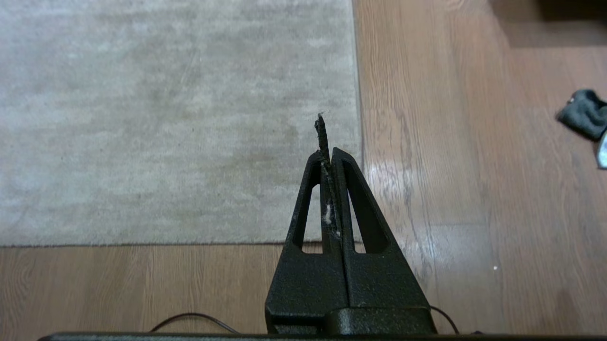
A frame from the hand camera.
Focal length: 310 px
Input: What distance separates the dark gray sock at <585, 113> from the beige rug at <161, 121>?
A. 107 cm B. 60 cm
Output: A
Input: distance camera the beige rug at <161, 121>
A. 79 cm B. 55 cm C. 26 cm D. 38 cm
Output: A
